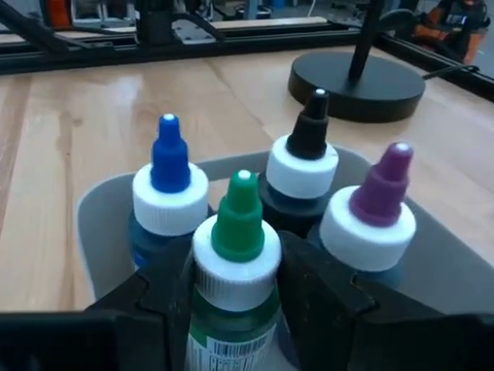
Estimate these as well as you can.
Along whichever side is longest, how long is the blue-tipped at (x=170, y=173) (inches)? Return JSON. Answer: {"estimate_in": 1.0}
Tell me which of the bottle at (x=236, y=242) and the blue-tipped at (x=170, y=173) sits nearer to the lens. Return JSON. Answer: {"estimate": "bottle"}
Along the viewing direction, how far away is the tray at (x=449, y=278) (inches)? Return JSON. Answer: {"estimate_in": 4.8}
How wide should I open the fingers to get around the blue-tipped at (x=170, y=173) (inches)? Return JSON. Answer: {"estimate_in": 0.5}
